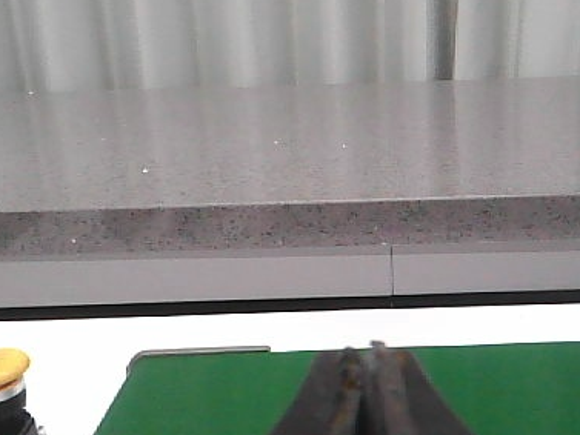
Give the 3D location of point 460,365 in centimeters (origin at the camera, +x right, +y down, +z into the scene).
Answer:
(9.1, 7.9, 39.7)

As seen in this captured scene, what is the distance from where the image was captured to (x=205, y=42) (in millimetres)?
1170

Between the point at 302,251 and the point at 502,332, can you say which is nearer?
the point at 502,332

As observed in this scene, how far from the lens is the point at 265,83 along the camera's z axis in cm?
118.1

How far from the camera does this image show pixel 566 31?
1100mm

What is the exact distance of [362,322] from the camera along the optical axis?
1.980 ft

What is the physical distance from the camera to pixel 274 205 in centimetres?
60.2

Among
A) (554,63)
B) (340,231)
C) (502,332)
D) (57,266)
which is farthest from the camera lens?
(554,63)

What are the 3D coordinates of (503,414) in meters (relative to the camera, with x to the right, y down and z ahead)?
(0.102, 0.094, 0.351)

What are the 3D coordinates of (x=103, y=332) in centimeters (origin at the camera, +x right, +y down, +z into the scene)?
(-14.8, 9.2, 62.2)

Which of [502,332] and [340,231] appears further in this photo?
[340,231]

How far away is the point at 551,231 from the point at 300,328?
8.47 inches

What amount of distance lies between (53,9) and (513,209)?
33.07 inches

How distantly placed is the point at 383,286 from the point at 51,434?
0.901ft

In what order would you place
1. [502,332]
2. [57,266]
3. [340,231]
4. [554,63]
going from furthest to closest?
[554,63] → [57,266] → [340,231] → [502,332]

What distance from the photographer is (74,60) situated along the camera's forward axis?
119.0 cm

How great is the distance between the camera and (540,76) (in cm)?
112.7

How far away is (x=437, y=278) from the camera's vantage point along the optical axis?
61.7cm

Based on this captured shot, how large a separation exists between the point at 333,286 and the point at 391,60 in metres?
0.612

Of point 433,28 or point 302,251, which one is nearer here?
point 302,251

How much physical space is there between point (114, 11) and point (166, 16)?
0.080 metres

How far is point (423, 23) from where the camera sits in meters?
1.101

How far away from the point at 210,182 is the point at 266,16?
0.549m
